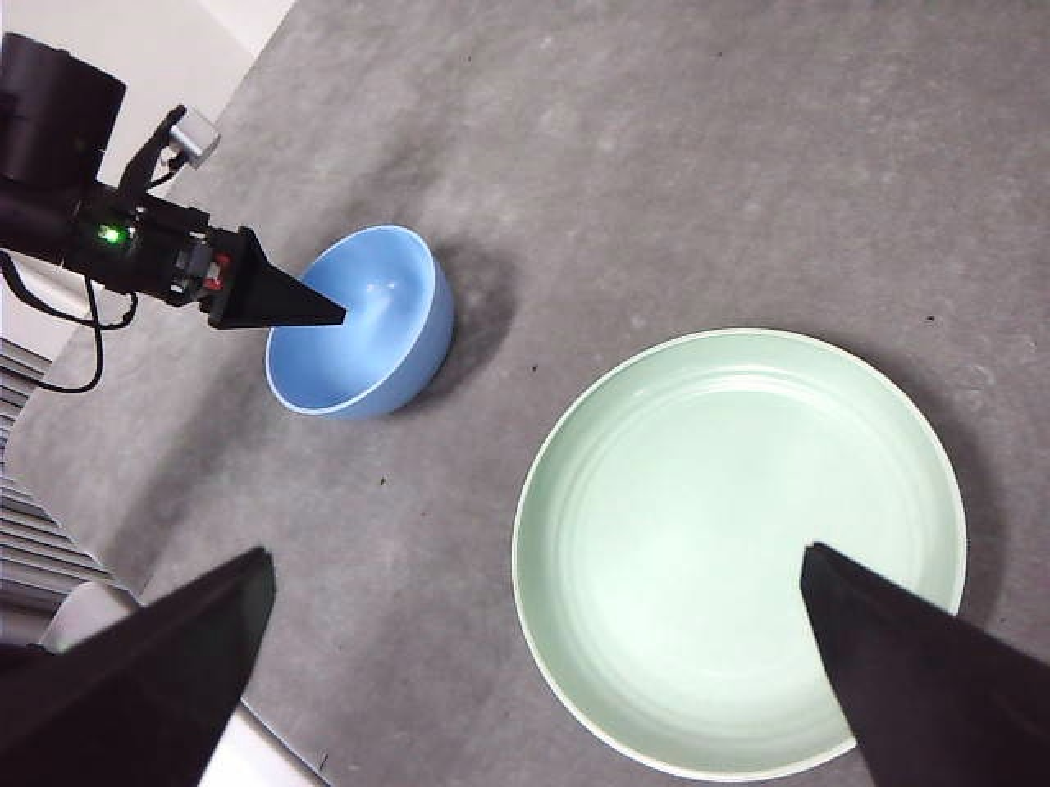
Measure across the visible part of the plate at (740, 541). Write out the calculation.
Physical size ≈ 19.8 cm
Edge pixels: (591, 732), (872, 367)
Size in the image = √((872 − 591)² + (732 − 367)²) = 461 px
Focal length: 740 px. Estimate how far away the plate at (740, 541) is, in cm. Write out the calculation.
Distance = focal length × physical size ÷ size in the image = 740 × 19.8 ÷ 461 = 31.8 cm
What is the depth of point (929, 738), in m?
0.09
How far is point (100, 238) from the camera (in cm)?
38.5
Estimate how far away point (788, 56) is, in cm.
45.8
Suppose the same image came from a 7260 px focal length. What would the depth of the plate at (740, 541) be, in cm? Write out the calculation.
Distance = focal length × physical size ÷ size in the image = 7260 × 19.8 ÷ 461 = 311.8 cm
